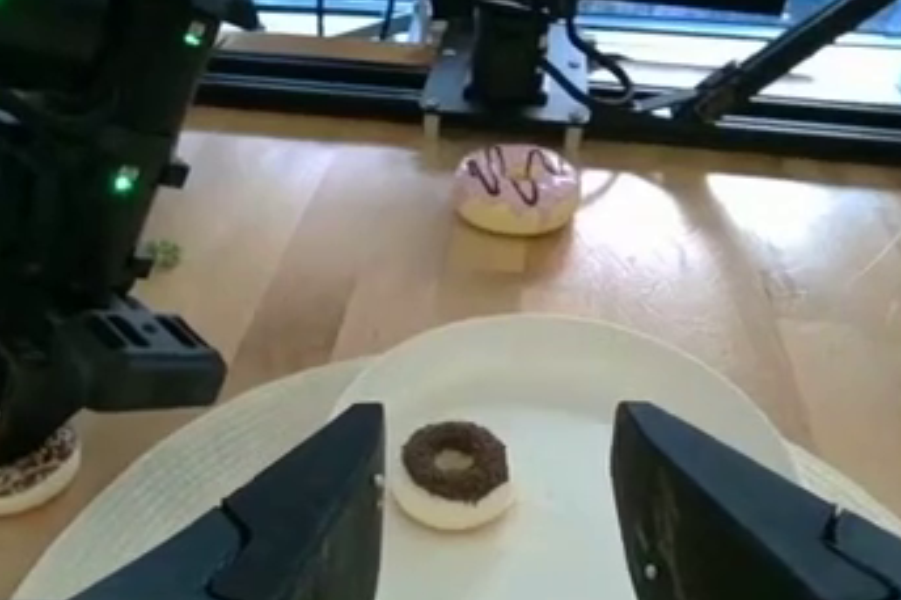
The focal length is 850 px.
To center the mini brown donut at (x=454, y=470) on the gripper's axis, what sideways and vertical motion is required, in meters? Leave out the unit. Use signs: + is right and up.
-0.001, -0.126

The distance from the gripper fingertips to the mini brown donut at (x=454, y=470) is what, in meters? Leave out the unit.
0.237

